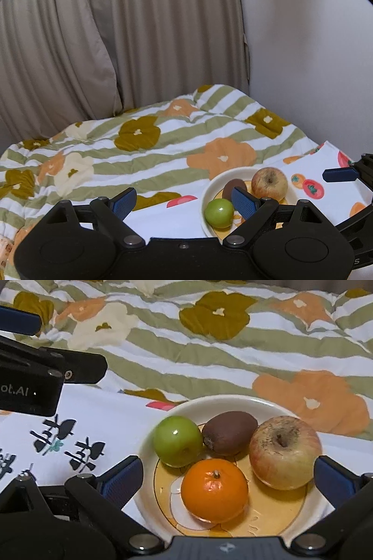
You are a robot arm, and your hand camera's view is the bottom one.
Looking at the picture, what's the actual width of the orange at 215,490, in centimetres? No need to be exact.
6 cm, roughly.
Give me the depth of the orange at 215,490. In centimetres, please. No need to be exact.
It's about 23 cm away.
how far the brown kiwi at 230,432 from the green fruit at 177,440
In centimetres, please. No need to be exact.
Looks like 6 cm.
I'd like the distance from the camera to the green fruit at 177,440. In centimetres, please. No need to be exact.
Roughly 27 cm.
